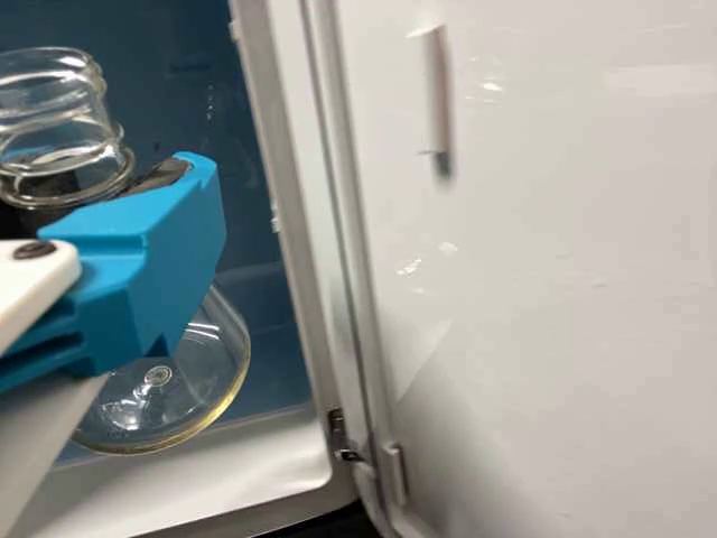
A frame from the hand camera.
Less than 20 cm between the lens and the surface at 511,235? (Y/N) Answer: Y
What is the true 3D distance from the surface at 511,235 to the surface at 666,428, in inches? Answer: approx. 2.3 in
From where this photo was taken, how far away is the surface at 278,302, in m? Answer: approx. 0.474 m
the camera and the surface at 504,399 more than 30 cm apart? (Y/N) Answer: N
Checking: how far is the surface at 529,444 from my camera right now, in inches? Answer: approx. 6.3 in
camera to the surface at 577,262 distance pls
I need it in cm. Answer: approx. 12.2 cm
